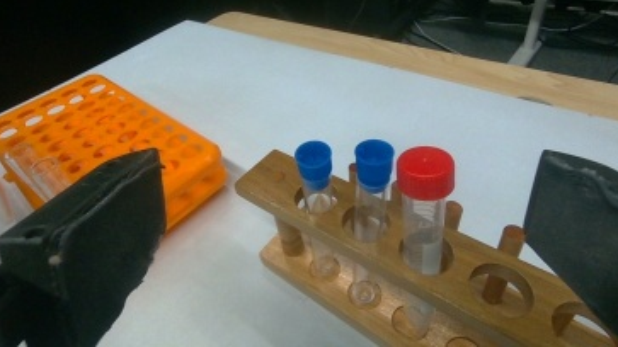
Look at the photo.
Which way should the wrist camera pan, right or left, to bring the orange rack at (87,123) to the middle of the image?
Left.
To tow the small wooden tube rack at (477,264) toward the nearer side edge of the picture, do you pull it right?
Yes.
If x were measured leftward from the right edge, which of the orange rack at (87,123) and the image centre would have the higher x, the object or the centre?
The object.
